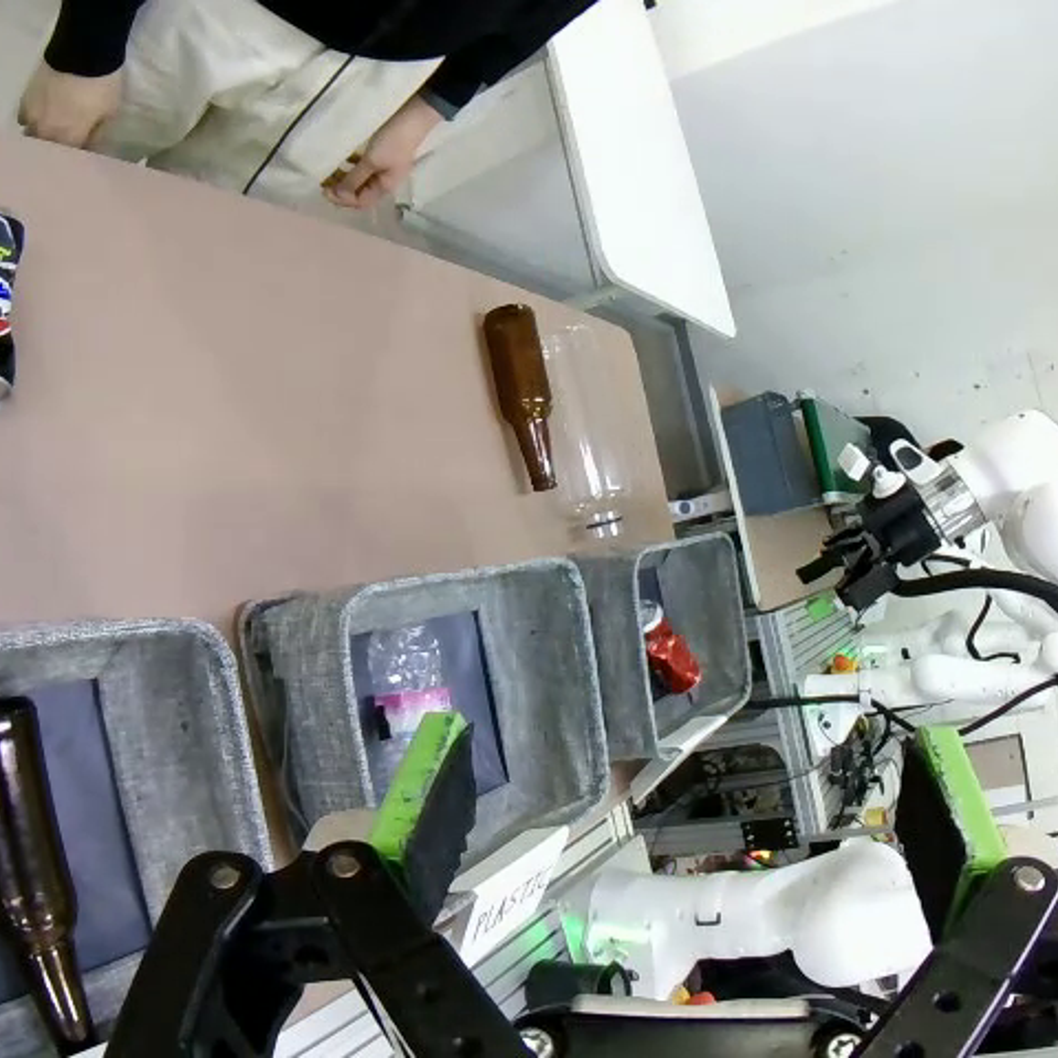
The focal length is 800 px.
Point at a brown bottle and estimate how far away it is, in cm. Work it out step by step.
Pixel: (512, 331)
Endpoints: (506, 307), (544, 491)
Apparent size = sqrt((544 - 506)^2 + (491 - 307)^2) = 188 px
Real size ≈ 19.6 cm
Distance from the camera = focal length * real size / apparent size = 800 * 19.6 / 188 = 83.4 cm
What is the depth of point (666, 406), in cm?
272.1
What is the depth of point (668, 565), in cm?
102.9
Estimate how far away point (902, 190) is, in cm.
296.2
